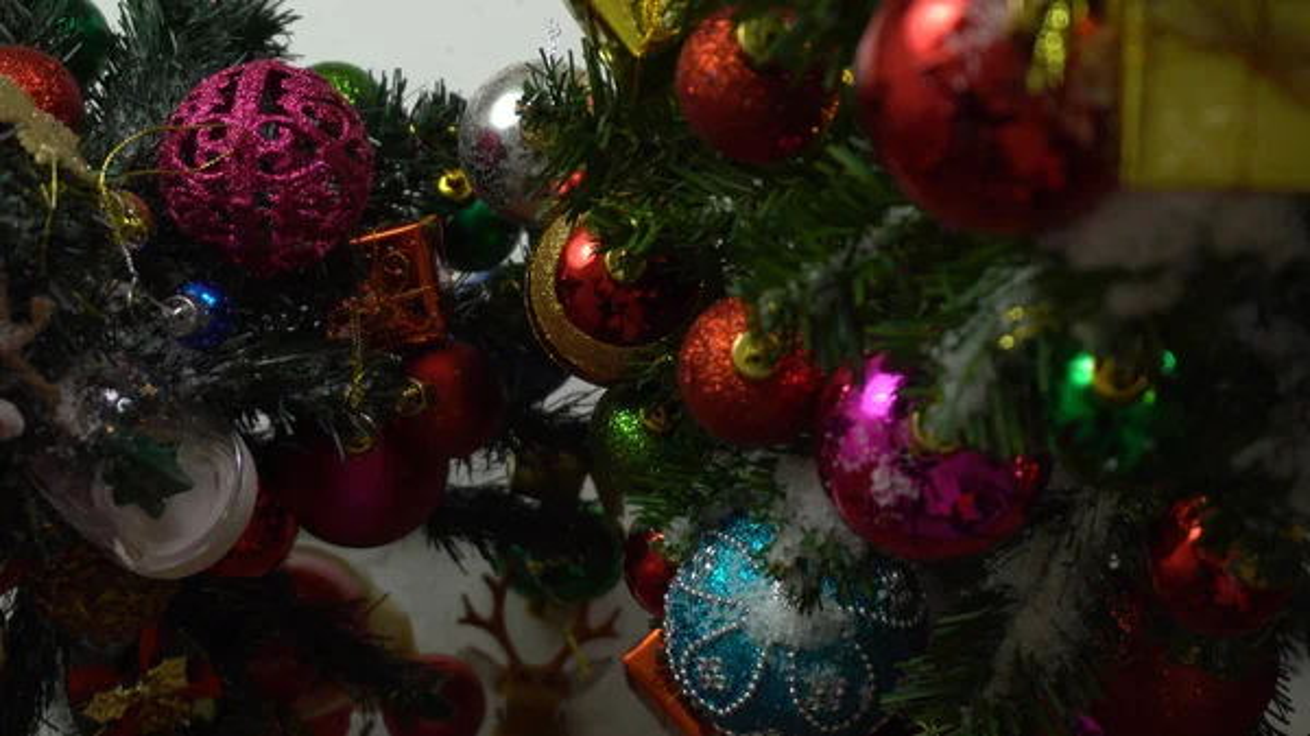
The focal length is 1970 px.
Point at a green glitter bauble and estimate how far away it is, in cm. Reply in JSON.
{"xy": [634, 442], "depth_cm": 66.3}
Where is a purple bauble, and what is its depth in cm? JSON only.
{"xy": [913, 475], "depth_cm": 50.2}
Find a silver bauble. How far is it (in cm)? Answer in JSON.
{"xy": [503, 147], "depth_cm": 66.6}
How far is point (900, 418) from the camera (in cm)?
50.3
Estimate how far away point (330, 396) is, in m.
0.630
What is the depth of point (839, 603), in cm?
57.4
